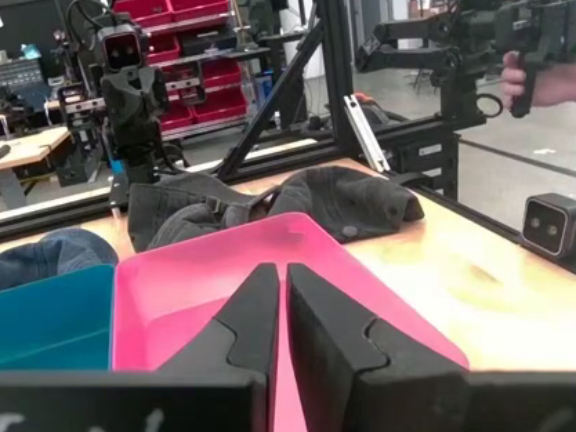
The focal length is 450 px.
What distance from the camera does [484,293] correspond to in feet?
1.33

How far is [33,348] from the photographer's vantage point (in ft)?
1.31

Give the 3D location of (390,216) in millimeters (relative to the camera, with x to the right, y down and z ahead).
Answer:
(115, 0, 525)

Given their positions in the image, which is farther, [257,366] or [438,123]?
[438,123]

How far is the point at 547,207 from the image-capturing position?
1.381ft

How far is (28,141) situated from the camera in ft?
7.44

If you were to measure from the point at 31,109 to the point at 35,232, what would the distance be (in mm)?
2649

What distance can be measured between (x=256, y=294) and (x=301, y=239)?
383 millimetres

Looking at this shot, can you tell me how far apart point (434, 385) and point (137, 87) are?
560mm

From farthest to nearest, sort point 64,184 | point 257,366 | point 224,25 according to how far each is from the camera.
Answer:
point 224,25 > point 64,184 > point 257,366

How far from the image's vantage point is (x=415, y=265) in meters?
0.46

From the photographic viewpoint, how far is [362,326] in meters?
0.07

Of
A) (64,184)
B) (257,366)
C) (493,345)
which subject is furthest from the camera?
(64,184)

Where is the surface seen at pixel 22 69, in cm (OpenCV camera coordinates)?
(-262.1, -144.8, 413.1)

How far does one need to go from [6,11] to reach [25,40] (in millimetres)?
320

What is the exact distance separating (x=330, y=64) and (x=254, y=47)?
13.152ft

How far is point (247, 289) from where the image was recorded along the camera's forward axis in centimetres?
8.9

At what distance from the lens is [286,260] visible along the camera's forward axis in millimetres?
474

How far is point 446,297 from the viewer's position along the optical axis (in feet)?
1.33

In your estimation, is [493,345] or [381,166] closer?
[493,345]

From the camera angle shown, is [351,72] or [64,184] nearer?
[351,72]

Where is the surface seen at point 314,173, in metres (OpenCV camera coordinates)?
(0.033, -0.057, 0.601)

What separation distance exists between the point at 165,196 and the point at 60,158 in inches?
75.66
